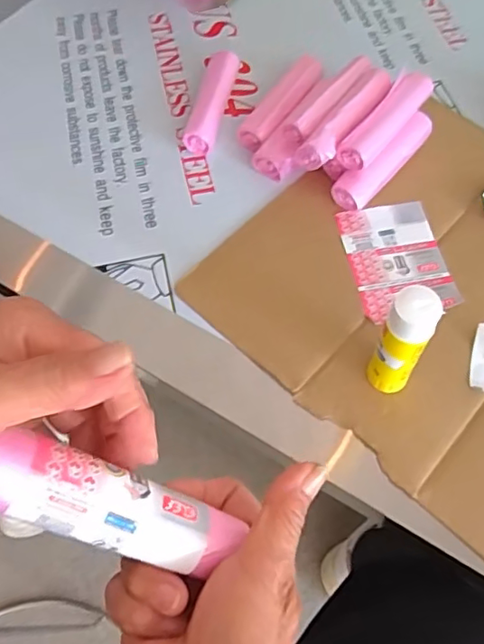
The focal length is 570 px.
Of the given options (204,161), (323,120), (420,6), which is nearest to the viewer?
(323,120)

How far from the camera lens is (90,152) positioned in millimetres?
527

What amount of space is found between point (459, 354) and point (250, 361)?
0.154m

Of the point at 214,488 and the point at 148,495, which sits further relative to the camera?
the point at 214,488

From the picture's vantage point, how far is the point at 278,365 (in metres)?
0.425

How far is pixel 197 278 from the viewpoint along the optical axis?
1.505ft

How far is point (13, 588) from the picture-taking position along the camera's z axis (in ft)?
2.577

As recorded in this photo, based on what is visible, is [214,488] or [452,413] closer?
[214,488]

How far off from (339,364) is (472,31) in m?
0.431

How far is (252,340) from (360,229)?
0.135 m

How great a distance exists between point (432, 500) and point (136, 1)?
23.30 inches

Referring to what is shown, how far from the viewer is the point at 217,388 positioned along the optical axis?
16.47 inches

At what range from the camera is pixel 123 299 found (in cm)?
45.7

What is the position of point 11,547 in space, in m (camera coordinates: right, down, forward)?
(-0.309, 0.303, 0.802)

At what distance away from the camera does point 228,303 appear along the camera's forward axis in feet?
1.469

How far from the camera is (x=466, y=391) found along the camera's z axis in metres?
0.405

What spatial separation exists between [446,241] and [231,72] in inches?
10.45

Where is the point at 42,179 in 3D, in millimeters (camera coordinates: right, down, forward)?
(-177, -127, 512)

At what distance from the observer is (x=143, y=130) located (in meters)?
0.540

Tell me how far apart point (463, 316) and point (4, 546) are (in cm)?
68.3

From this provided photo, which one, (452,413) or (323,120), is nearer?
(452,413)

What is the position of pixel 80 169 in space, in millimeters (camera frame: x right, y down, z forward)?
(-146, -139, 520)

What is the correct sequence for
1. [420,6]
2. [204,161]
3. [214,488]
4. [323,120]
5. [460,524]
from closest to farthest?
[214,488]
[460,524]
[323,120]
[204,161]
[420,6]
